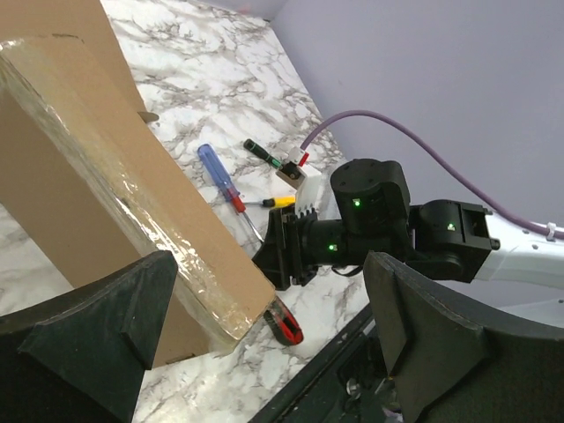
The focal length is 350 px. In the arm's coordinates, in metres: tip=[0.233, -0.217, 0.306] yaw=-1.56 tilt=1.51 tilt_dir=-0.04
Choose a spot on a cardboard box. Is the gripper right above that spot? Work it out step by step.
Cardboard box: pixel (91, 185)
Where the gripper would land: (90, 368)
Error right in the picture ≈ -0.067 m
Error up in the picture ≈ 0.085 m
Picture right, in the arm's axes = (cos(yaw), sin(yaw)) = (cos(-1.56), sin(-1.56)) = (0.011, -1.000)
Picture up, in the arm's axes = (-sin(yaw), cos(yaw)) = (1.000, 0.011)
Move = error right · picture right + error up · picture up = -0.067 · (0.011, -1.000) + 0.085 · (1.000, 0.011) = (0.084, 0.068) m
Target = tip + move = (0.233, -0.217) + (0.084, 0.068) = (0.317, -0.149) m
Distance to move = √(0.084² + 0.068²) = 0.108 m
Lined up (within 0.02 m)? 0.108 ≥ 0.02, so no
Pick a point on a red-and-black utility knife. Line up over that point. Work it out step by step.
Red-and-black utility knife: pixel (283, 323)
Where the gripper would land: (90, 368)
Error right in the picture ≈ 0.228 m
Error up in the picture ≈ 0.086 m
Picture right, in the arm's axes = (cos(yaw), sin(yaw)) = (cos(-1.56), sin(-1.56)) = (0.011, -1.000)
Picture up, in the arm's axes = (-sin(yaw), cos(yaw)) = (1.000, 0.011)
Move = error right · picture right + error up · picture up = 0.228 · (0.011, -1.000) + 0.086 · (1.000, 0.011) = (0.089, -0.227) m
Target = tip + move = (0.233, -0.217) + (0.089, -0.227) = (0.322, -0.444) m
Distance to move = √(0.089² + (-0.227)²) = 0.244 m
Lined up to begin with (within 0.02 m)? 0.244 ≥ 0.02, so no
